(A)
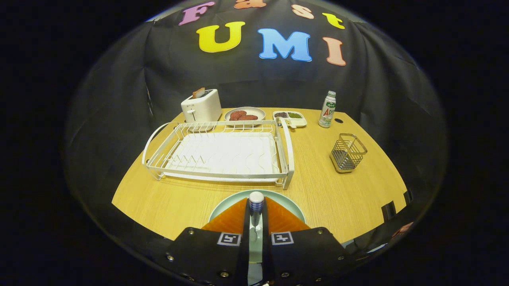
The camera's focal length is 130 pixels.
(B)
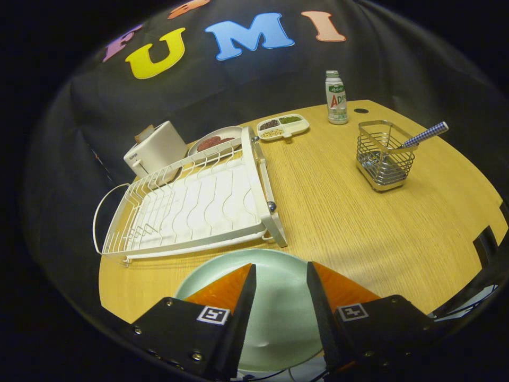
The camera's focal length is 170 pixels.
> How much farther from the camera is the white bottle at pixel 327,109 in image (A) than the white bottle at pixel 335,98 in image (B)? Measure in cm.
12.3 centimeters
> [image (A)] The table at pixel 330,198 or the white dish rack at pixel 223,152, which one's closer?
The table
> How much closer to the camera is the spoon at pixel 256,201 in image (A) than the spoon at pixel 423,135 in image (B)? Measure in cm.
2.1 centimeters
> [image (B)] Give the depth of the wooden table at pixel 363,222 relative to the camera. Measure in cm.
20.0 centimeters
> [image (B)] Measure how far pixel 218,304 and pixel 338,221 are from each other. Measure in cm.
19.8 centimeters
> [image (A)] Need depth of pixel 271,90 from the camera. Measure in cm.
77.2 centimeters
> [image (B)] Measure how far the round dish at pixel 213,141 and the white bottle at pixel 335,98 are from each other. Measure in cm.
41.2 centimeters
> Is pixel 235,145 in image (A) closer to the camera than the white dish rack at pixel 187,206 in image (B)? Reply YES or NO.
NO
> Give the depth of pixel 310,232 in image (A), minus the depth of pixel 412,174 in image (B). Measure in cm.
-16.4 centimeters
